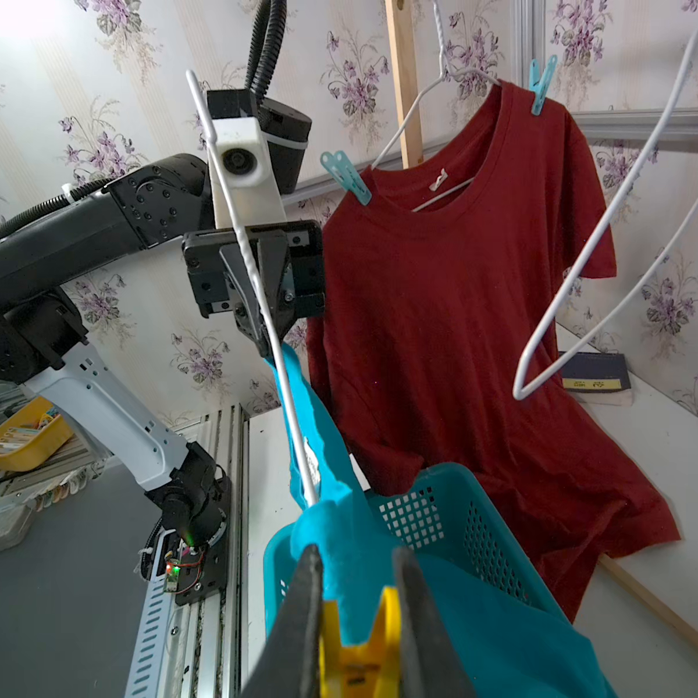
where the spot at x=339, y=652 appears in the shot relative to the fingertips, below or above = below
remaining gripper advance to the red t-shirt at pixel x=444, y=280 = 0.367m
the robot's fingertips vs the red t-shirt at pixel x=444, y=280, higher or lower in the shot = lower
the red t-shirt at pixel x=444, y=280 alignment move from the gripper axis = right by 0.095m / down by 0.048m
